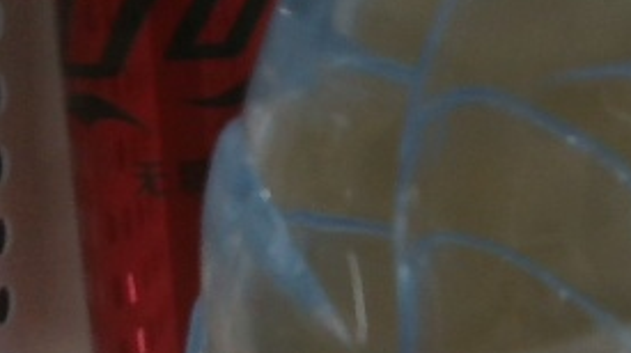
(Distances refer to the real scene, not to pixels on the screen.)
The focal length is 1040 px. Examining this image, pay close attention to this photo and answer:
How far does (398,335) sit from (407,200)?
0.031 meters

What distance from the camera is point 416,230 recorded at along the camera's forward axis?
0.626 feet

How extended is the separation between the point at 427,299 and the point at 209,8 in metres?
0.077

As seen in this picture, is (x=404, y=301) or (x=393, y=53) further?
(x=393, y=53)

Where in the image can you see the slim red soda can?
(159, 134)

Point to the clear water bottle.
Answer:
(503,253)

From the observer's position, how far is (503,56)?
0.211 metres

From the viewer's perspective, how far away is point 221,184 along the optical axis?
0.643 feet

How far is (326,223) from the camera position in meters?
0.191

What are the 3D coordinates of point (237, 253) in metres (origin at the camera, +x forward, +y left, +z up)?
(0.186, 0.014, -0.014)

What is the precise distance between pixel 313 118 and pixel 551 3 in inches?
2.19

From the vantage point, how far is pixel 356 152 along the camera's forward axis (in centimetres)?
20.0

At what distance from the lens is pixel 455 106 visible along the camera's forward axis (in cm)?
20.5

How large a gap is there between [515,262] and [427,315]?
0.021 metres

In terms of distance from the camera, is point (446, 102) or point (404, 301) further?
point (446, 102)

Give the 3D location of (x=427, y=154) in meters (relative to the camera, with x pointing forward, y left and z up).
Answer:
(0.200, -0.022, 0.004)

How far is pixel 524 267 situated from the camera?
0.609 feet

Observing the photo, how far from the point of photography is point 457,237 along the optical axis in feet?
0.622

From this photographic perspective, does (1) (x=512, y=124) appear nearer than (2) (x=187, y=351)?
No
